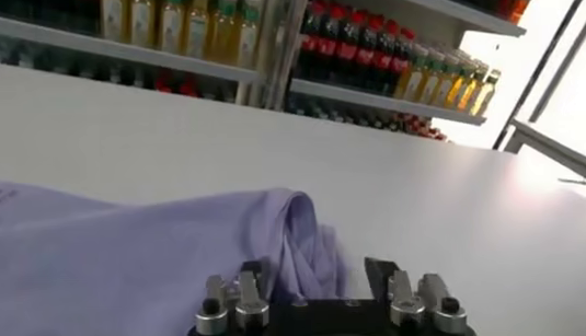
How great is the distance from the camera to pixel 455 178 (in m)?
0.593

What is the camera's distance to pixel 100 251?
0.244 meters

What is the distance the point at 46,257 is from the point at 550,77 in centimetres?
285.7

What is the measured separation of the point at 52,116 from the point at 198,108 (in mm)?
193

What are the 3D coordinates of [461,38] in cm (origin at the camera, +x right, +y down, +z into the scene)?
(78.3, -59.7, 167.6)

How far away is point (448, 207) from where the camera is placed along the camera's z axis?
493 mm

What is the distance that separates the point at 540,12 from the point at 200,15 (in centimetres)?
176.8

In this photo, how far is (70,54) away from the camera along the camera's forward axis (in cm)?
115.1

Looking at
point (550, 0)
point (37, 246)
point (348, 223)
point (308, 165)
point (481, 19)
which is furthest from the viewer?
point (550, 0)

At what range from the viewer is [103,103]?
1.562ft

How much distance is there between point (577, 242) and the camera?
516mm

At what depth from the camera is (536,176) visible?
2.429 ft

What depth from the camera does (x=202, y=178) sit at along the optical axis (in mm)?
384

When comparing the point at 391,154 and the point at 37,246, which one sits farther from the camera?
the point at 391,154

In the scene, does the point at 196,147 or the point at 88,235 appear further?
the point at 196,147

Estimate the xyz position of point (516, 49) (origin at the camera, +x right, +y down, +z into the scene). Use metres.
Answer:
(1.189, -0.627, 1.912)

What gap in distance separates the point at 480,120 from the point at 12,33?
61.90 inches

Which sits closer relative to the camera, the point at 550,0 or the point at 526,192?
the point at 526,192

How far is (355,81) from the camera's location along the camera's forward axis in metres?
1.267

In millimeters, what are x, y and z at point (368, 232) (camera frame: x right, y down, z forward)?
(81, 69, 383)

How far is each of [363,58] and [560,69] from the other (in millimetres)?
1840

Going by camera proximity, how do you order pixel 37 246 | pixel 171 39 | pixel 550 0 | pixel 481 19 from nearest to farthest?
pixel 37 246
pixel 171 39
pixel 481 19
pixel 550 0

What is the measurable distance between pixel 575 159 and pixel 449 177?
817 millimetres
